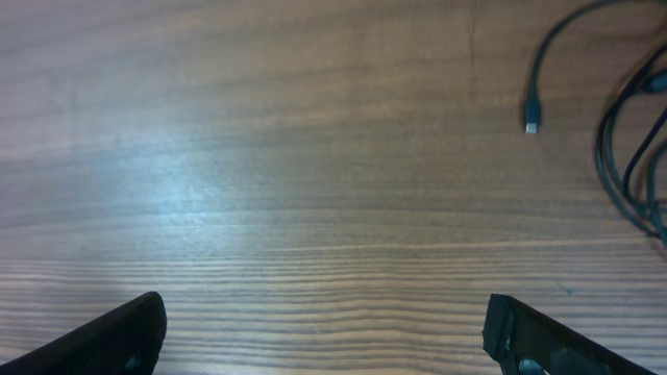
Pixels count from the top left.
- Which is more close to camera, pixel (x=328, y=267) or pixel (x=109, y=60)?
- Pixel (x=328, y=267).
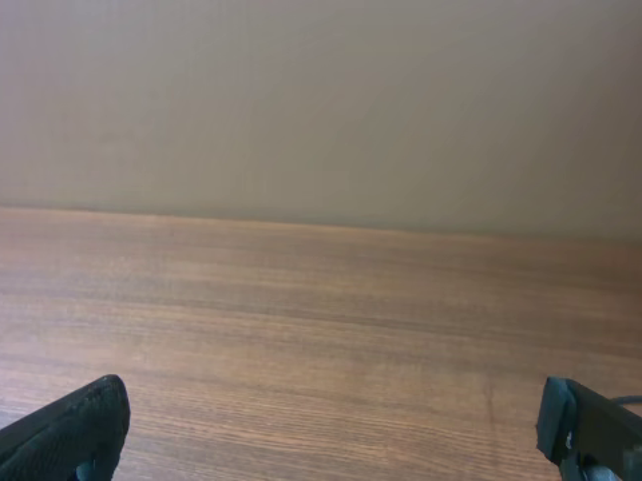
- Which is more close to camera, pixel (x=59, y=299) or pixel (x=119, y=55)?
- Pixel (x=59, y=299).
